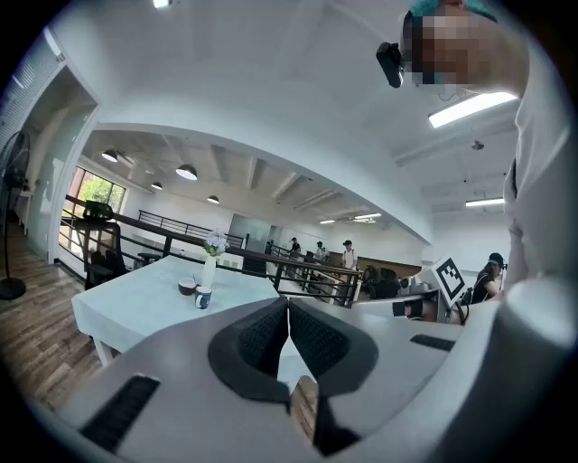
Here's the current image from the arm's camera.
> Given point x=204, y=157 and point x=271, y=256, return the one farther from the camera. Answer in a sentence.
Out of point x=204, y=157 and point x=271, y=256, the one further from the camera is point x=204, y=157.
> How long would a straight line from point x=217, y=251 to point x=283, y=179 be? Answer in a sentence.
Taking depth into account, point x=217, y=251 and point x=283, y=179 are 4.63 meters apart.
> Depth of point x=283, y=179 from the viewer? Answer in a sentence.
Point x=283, y=179 appears at a camera distance of 4.91 meters.
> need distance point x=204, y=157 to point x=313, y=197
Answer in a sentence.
Point x=313, y=197 lies at a distance from point x=204, y=157 of about 4.33 meters.
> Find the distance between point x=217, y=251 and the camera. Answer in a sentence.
The distance between the lens and point x=217, y=251 is 0.76 meters.
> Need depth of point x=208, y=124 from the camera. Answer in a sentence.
The camera depth at point x=208, y=124 is 1.25 meters.
